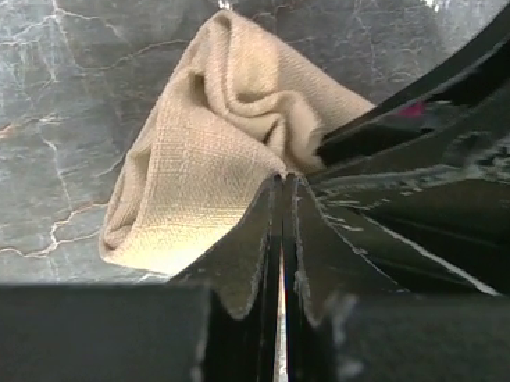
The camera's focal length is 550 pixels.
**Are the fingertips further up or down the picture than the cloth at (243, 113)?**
The fingertips are further down in the picture.

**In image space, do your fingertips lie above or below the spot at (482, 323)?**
The fingertips appear above the spot at (482, 323) in the picture.

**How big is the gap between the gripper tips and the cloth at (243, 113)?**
The Euclidean distance from the gripper fingertips to the cloth at (243, 113) is 24 mm.

